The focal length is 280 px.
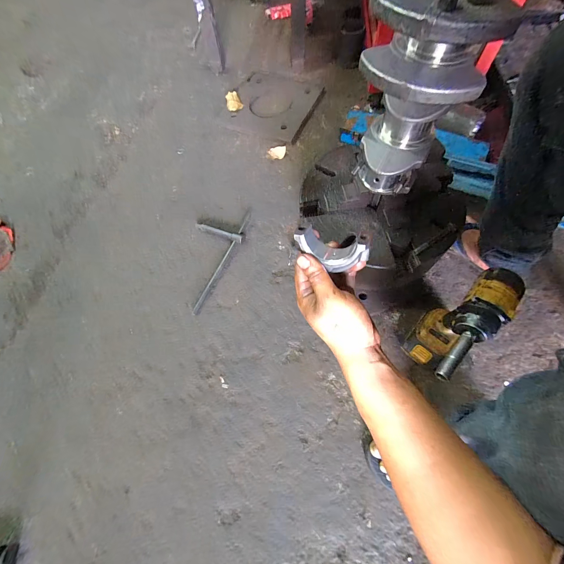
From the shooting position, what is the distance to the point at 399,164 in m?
0.37

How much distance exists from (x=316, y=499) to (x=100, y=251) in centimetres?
82.2

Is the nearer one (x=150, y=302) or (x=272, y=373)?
(x=272, y=373)

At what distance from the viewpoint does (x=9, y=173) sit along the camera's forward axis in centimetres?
92.1

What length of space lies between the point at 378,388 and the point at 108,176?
1.04 meters

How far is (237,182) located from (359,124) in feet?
1.38

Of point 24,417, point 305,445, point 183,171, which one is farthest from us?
point 183,171

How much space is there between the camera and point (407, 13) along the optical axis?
0.23 metres

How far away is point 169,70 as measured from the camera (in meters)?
1.03

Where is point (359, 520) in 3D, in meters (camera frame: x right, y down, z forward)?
(0.140, 0.432, 0.500)

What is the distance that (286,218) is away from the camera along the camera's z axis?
838 mm

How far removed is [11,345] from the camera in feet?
2.31

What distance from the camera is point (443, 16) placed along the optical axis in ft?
0.74

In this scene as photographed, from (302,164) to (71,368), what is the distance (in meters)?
0.84

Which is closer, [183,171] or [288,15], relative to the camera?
[183,171]

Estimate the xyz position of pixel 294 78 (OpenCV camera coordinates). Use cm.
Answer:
(4.8, -77.1, 105.1)

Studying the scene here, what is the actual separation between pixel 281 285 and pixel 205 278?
0.20 metres

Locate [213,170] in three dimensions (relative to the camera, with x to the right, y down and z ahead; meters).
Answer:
(-0.216, -0.354, 0.879)

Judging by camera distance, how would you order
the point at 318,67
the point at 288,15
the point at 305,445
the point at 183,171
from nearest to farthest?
the point at 305,445 → the point at 183,171 → the point at 318,67 → the point at 288,15

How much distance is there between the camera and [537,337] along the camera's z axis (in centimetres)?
61.3

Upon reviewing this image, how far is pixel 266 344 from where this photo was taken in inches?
25.49

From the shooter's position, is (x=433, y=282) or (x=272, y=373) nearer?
(x=272, y=373)

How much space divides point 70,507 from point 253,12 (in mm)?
1854
